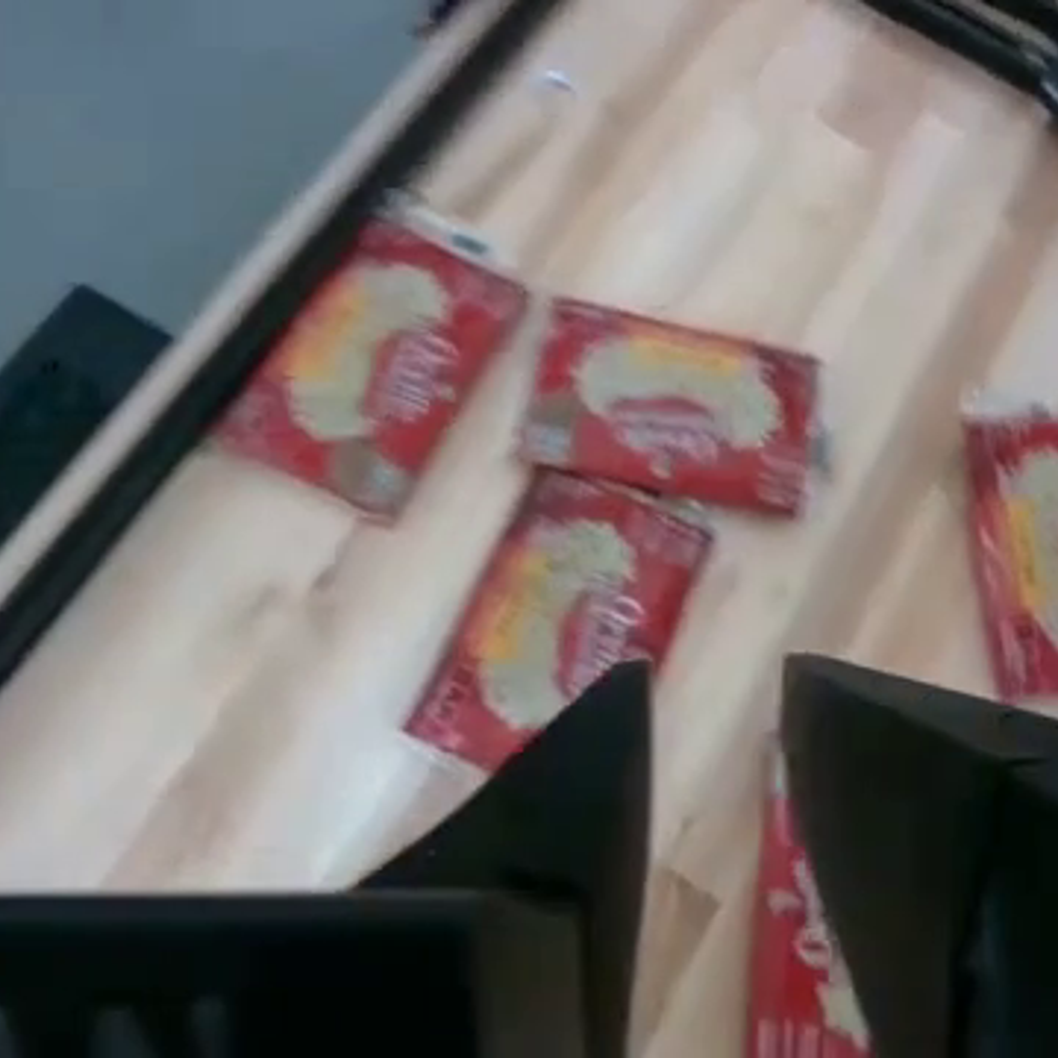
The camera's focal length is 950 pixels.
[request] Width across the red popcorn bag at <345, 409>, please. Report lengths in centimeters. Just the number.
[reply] 10.8
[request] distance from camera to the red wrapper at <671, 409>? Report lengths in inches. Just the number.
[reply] 21.5
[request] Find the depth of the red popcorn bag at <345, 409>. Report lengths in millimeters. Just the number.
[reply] 526
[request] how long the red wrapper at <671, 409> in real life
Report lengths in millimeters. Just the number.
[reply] 162
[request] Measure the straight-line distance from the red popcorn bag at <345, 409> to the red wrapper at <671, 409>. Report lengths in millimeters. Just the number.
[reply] 182
